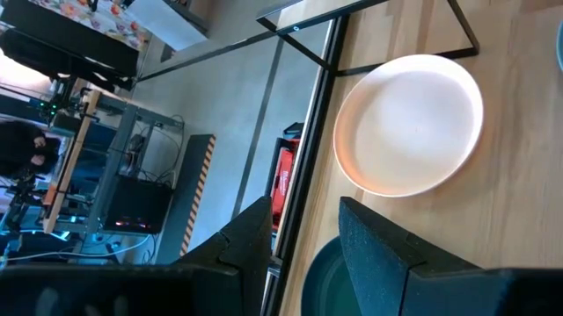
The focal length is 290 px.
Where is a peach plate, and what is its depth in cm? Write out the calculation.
Location: (409, 125)
Endpoints: (341, 170), (474, 82)
Apparent size = sqrt((474 - 341)^2 + (170 - 82)^2) = 159 px
Physical size ≈ 18.5 cm
Distance from the camera = focal length * physical size / apparent size = 290 * 18.5 / 159 = 33.7 cm
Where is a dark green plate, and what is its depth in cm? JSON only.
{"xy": [325, 280], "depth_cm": 37.8}
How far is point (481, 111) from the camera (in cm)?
29.4
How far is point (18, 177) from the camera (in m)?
2.732
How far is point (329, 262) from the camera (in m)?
0.376
